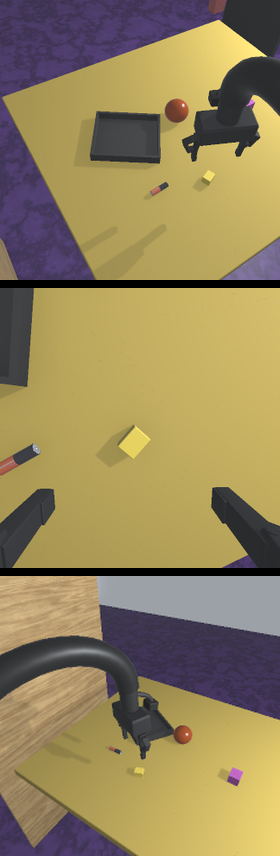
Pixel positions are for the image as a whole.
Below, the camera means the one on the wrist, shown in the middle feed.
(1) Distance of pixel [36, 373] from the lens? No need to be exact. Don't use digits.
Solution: Twenty-three centimetres.
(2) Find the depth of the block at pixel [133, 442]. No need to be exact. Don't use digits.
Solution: Twenty-three centimetres.
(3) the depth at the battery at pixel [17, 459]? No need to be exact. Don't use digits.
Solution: Twenty-two centimetres.
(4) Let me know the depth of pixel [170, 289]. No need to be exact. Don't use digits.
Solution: Twenty-three centimetres.
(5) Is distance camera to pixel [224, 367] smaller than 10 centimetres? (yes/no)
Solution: No.
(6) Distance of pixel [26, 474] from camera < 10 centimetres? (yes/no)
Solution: No.
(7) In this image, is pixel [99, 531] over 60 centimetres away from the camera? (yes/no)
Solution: No.
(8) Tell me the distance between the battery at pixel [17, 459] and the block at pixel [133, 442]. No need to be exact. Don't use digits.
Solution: Thirteen centimetres.
